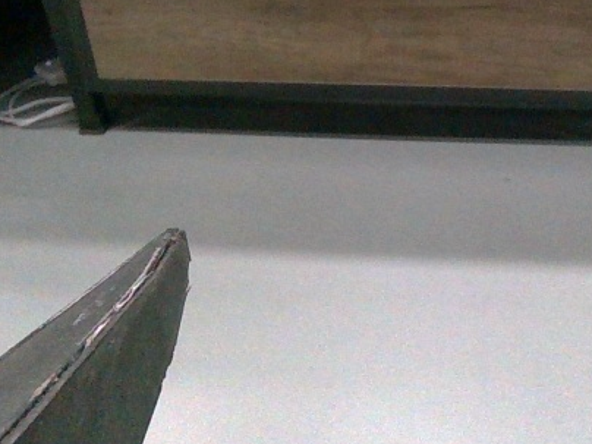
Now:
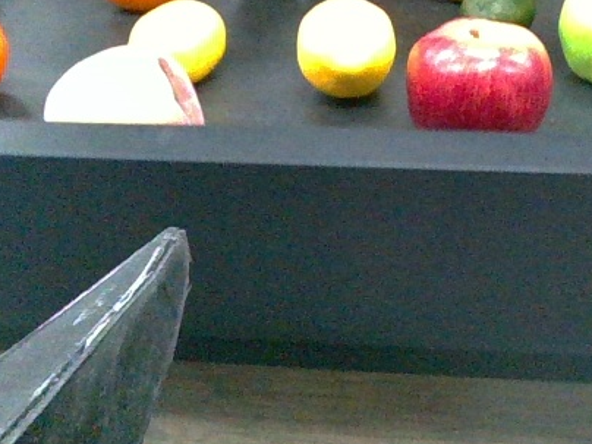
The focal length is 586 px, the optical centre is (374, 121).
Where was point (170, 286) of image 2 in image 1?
on the gripper
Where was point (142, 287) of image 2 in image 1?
on the gripper
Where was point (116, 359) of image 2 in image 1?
on the gripper
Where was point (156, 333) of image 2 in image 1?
on the gripper
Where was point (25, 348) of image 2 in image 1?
on the gripper
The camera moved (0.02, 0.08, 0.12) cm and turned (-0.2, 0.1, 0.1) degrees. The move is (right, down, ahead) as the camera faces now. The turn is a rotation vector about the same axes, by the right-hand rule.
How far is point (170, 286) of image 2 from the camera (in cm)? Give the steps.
In image 1: it moves with the camera, so can't triangulate
Depth by eye ~ 9.2 cm
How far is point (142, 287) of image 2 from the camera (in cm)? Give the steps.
In image 1: it moves with the camera, so can't triangulate
Depth by eye ~ 8.2 cm
